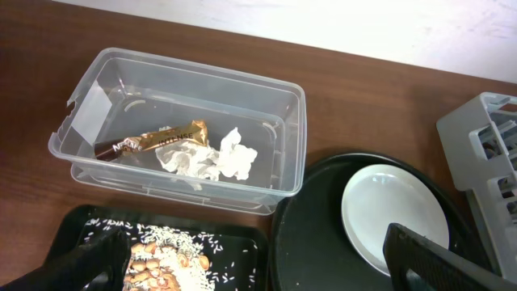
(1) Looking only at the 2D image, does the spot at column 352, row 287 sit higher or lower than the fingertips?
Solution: lower
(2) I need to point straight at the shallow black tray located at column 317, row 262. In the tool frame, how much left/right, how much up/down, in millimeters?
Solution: 88 right; 261 down
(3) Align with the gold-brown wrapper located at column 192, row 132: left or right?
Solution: left
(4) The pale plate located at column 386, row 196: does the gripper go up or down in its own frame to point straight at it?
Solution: down
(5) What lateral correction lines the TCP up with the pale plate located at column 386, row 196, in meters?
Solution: 0.227 right
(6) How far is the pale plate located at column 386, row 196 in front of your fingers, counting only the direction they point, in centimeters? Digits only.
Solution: 30.7
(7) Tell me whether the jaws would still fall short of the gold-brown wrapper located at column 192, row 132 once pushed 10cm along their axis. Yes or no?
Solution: yes
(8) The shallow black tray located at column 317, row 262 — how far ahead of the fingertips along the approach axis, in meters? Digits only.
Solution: 0.209
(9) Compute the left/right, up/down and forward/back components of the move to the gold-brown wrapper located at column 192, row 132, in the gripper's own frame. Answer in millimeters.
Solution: 102 left; 88 down; 301 forward
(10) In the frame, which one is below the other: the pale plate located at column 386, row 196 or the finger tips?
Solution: the finger tips
